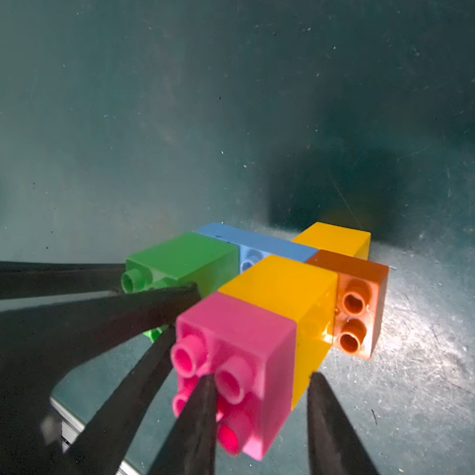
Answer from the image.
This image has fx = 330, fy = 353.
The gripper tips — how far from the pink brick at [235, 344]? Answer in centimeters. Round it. 2 centimeters.
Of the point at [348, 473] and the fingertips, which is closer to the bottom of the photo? The point at [348, 473].
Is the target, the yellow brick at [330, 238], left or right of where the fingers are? Right.
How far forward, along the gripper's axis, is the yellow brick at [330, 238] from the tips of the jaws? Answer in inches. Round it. 3 inches.
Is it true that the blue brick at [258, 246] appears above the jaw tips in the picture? Yes.
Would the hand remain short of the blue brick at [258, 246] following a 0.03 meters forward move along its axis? Yes.
